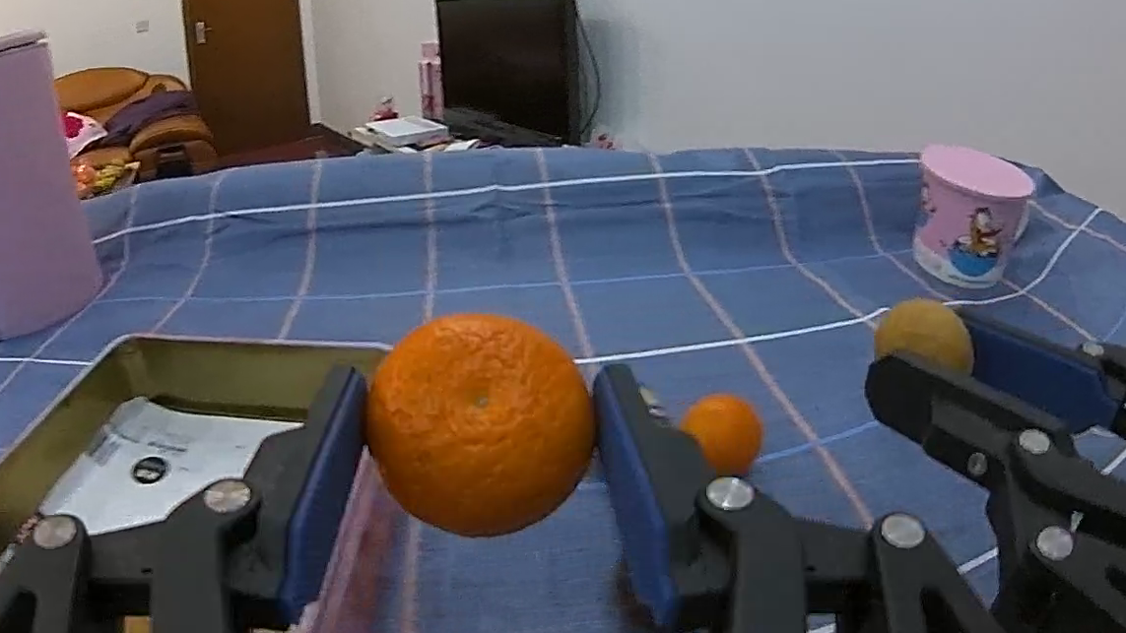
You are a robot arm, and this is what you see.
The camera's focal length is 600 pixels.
Query: The small orange fruit at (482,413) width?
Result: 4.3 cm.
Query: What's the z-distance of the small yellow fruit at (925,329) from the camera?
Result: 11.3 cm.
